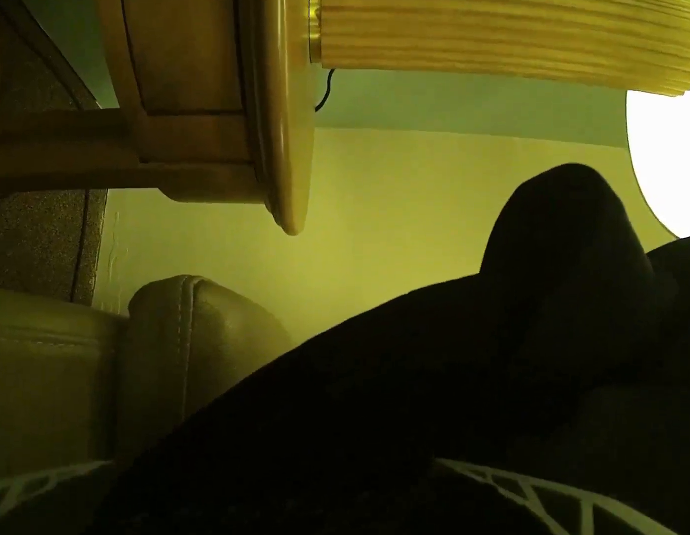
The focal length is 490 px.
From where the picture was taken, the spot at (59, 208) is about 106.9 cm away.
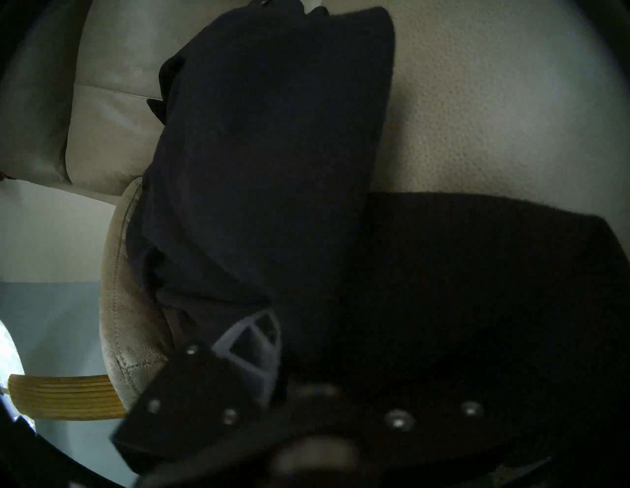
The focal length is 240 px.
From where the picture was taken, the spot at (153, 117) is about 37.6 cm away.
